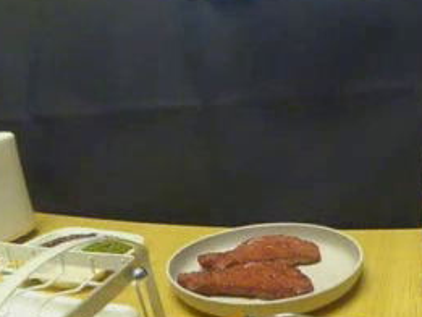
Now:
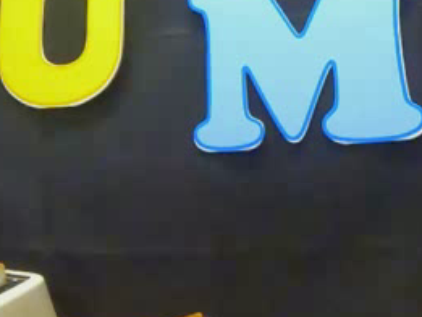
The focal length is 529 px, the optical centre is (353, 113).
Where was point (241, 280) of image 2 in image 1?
[230, 133]
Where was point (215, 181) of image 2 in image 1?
[205, 26]
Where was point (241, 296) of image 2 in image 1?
[228, 151]
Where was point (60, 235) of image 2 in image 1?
[43, 96]
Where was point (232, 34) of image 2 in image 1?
out of view
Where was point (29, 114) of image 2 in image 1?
out of view
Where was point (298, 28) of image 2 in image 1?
out of view
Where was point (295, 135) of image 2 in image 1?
out of view
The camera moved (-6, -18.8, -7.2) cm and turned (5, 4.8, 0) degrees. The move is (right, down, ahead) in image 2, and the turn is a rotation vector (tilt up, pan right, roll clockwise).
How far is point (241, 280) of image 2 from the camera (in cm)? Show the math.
Match in image 1: (230, 133)
Lens distortion: too large to triangulate
Depth ≈ 74.3 cm
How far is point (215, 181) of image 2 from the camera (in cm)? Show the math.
Match in image 1: (205, 26)
Lens distortion: too large to triangulate
Depth ≈ 74.5 cm
